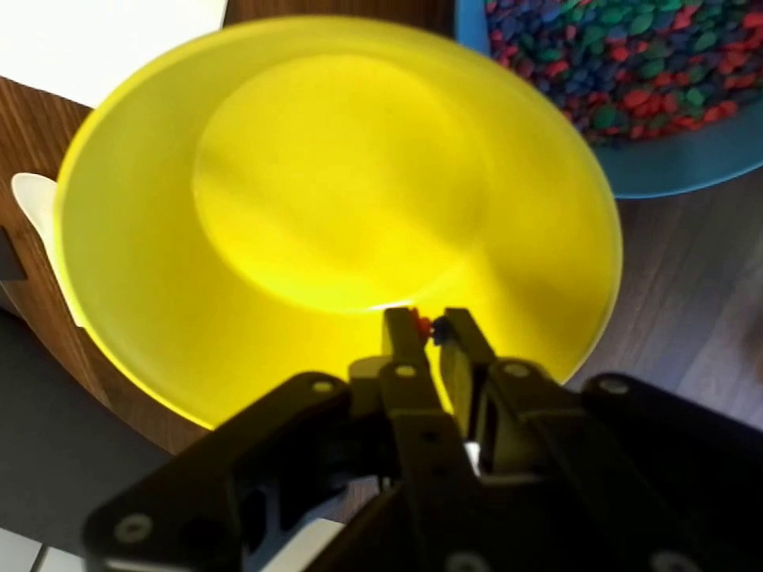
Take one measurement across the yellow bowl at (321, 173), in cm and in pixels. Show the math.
True size: about 16.1 cm
Edge pixels: (56, 247), (602, 175)
Size in pixels = sqrt((602 - 56)^2 + (247 - 175)^2) = 551 px
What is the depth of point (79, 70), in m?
0.331
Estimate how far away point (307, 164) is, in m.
0.227
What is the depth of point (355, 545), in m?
0.083
